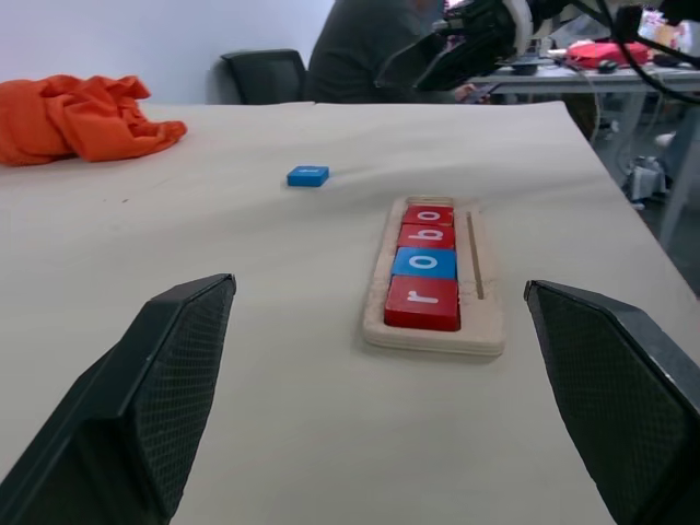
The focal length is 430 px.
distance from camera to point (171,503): 70 millimeters
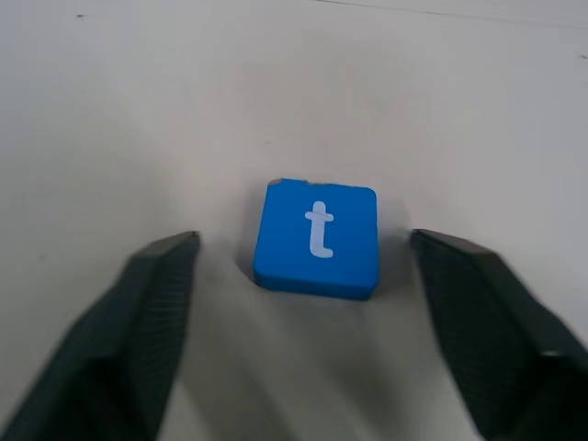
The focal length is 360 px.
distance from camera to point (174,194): 116 millimeters
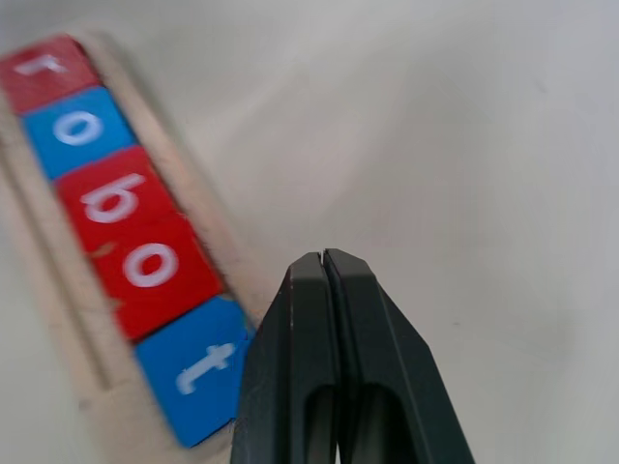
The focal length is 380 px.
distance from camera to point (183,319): 121 millimeters
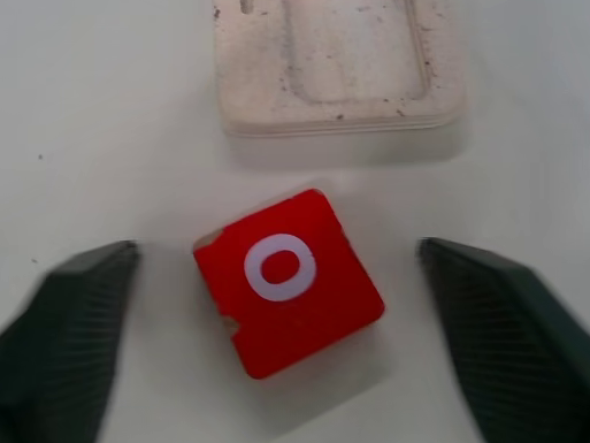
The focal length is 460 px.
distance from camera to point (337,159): 121 millimeters
